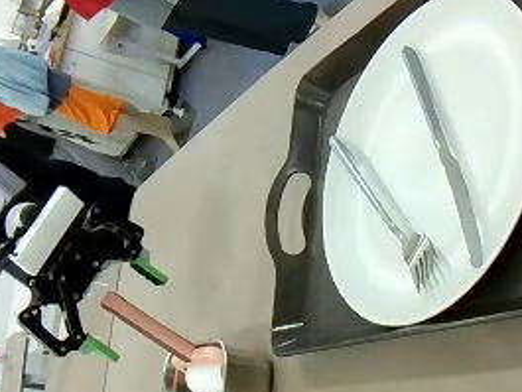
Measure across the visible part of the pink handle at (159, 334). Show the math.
Physical span: about 10.6 cm
Endpoints: (103, 298), (191, 354)
Span in the image = sqrt((191 - 103)^2 + (354 - 298)^2) = 104 px
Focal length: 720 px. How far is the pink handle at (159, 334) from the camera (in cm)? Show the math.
Distance = focal length * physical span / span in the image = 720 * 10.6 / 104 = 73.4 cm
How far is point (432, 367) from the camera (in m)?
0.495
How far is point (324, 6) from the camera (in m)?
2.922
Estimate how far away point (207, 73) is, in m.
4.319
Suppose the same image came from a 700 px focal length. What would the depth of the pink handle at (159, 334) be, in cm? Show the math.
Distance = focal length * physical span / span in the image = 700 * 10.6 / 104 = 71.3 cm
